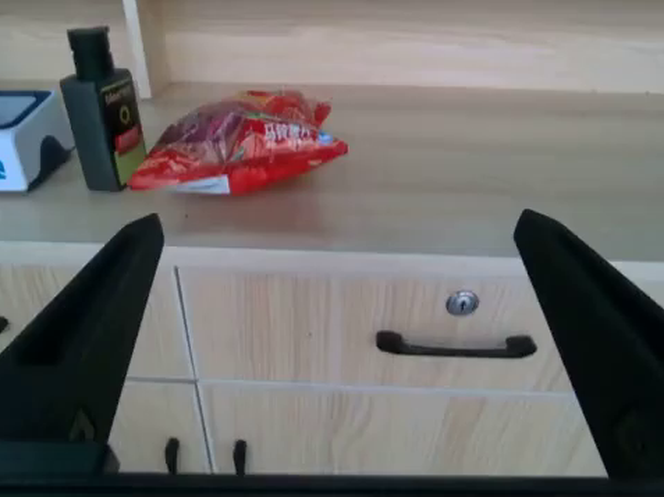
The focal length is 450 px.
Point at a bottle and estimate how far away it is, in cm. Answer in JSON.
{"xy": [98, 88], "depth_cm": 36.5}
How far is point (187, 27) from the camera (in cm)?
68.8
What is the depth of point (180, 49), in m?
0.710
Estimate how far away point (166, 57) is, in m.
0.717
